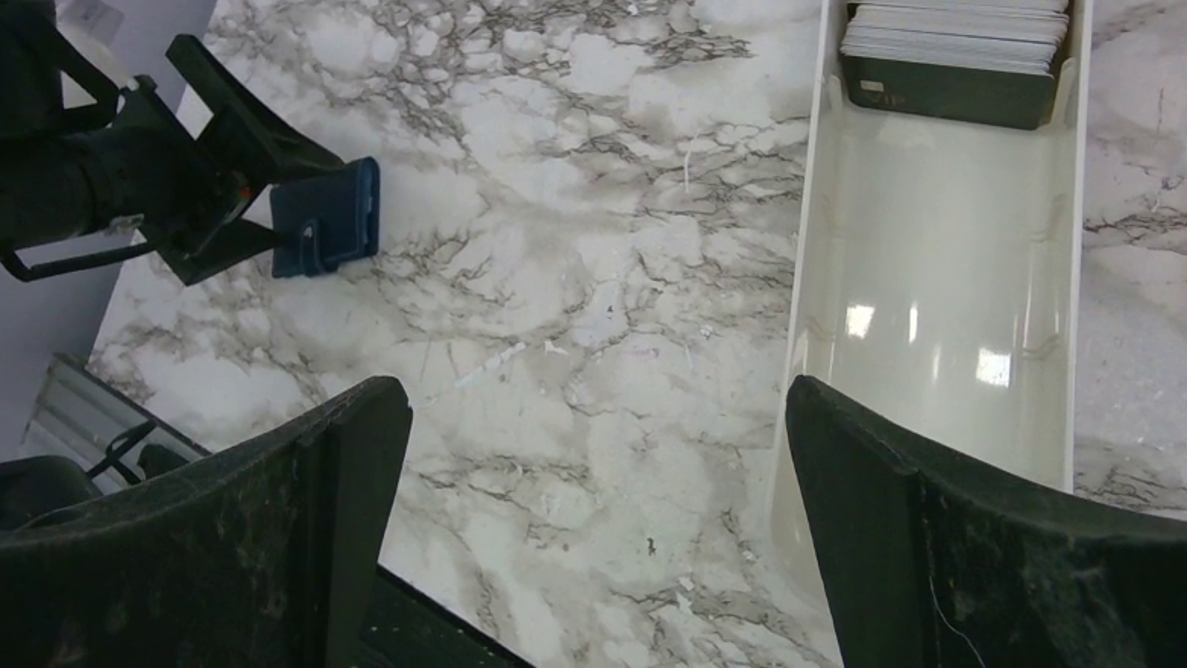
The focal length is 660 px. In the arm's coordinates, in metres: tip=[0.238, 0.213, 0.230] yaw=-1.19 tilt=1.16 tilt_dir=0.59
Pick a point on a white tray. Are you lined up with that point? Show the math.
White tray: pixel (941, 204)
Going straight down, the gripper lands at: (786, 433)
Offset right in the picture ~ 0.084 m
Offset up in the picture ~ 0.108 m
Picture right, in the arm's axes = (cos(yaw), sin(yaw)) = (cos(-1.19), sin(-1.19)) = (0.372, -0.928)
Picture up, in the arm's axes = (-sin(yaw), cos(yaw)) = (0.928, 0.372)
Move = offset right * picture right + offset up * picture up = 0.084 * (0.372, -0.928) + 0.108 * (0.928, 0.372) = (0.131, -0.038) m
Target = tip + move = (0.238, 0.213) + (0.131, -0.038) = (0.369, 0.175) m
Distance to move = sqrt(0.131**2 + (-0.038)**2) = 0.136 m
Lined up (within 0.02 m)? 0.136 >= 0.02, so no
